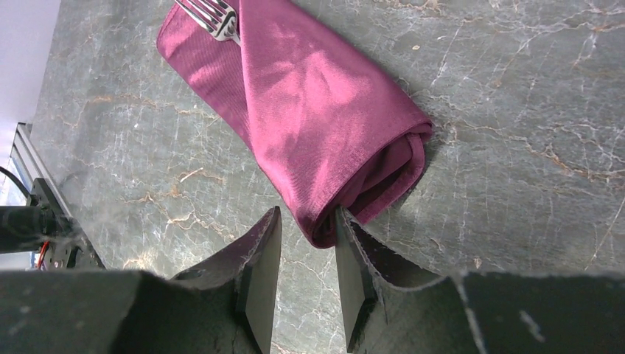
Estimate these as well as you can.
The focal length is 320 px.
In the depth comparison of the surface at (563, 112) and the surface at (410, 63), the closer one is the surface at (563, 112).
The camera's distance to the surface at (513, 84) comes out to 5.4 inches.
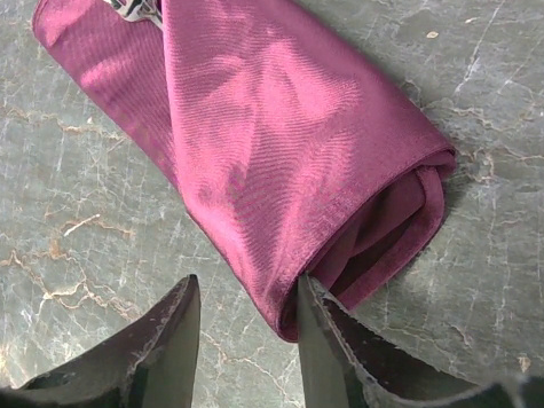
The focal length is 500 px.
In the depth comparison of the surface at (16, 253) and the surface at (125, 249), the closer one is the surface at (125, 249).
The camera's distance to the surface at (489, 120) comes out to 6.2 inches.
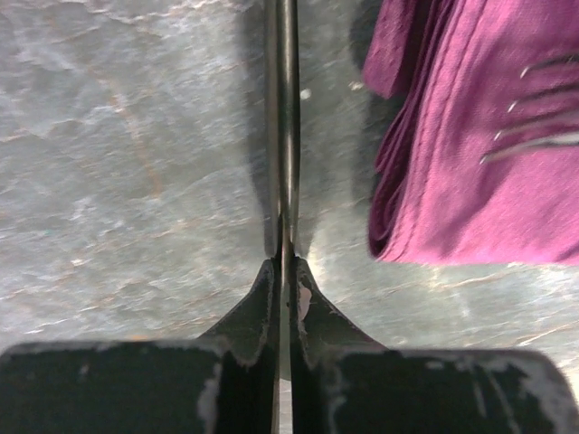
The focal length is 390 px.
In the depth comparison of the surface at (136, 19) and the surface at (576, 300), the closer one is the surface at (136, 19).
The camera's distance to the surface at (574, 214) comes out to 4.3 inches.
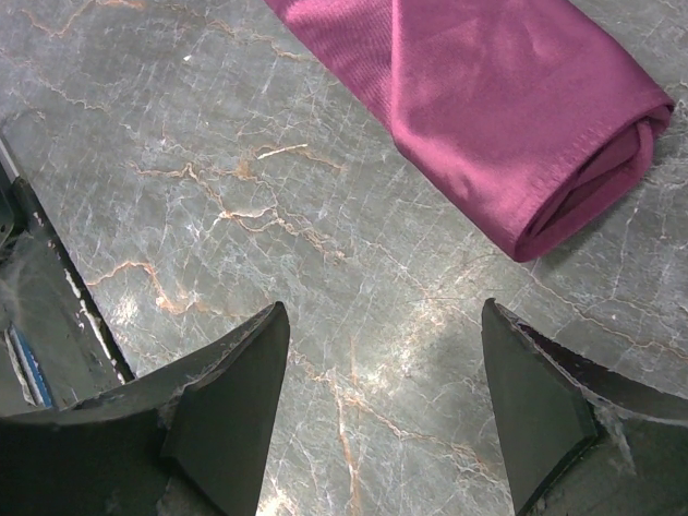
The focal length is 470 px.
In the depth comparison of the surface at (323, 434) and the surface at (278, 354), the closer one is the surface at (278, 354).
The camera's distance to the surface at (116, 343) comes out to 12.0 inches.
